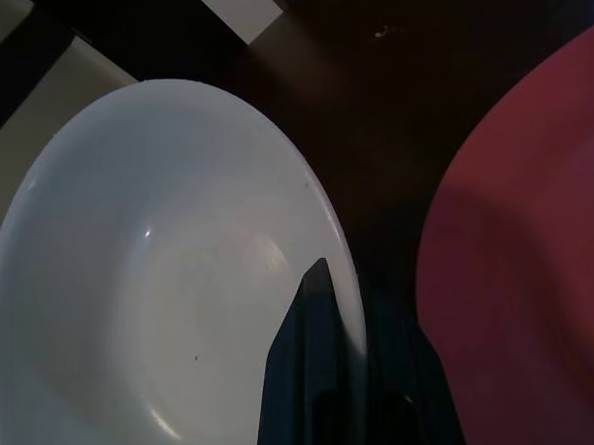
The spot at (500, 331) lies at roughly 13 cm from the camera.
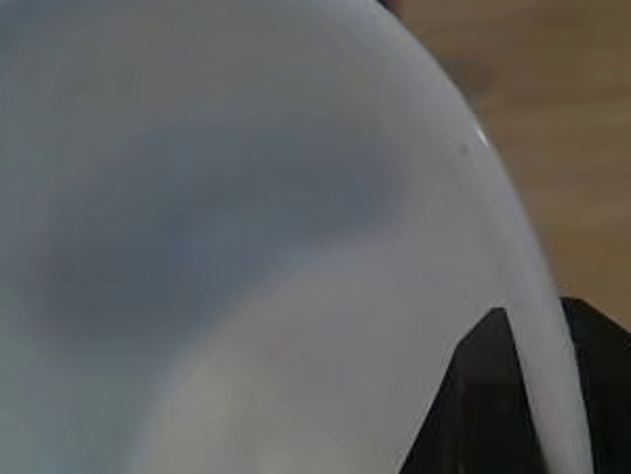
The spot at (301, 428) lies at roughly 13 cm from the camera.
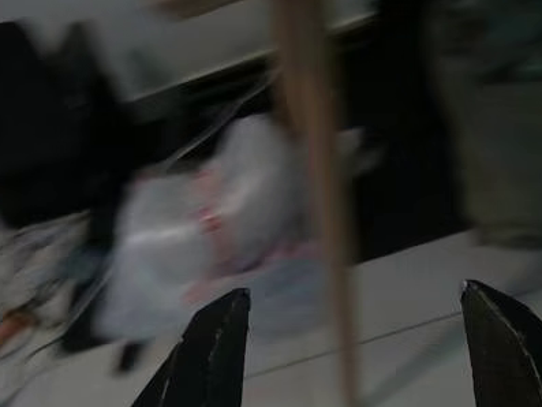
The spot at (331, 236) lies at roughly 69 cm from the camera.
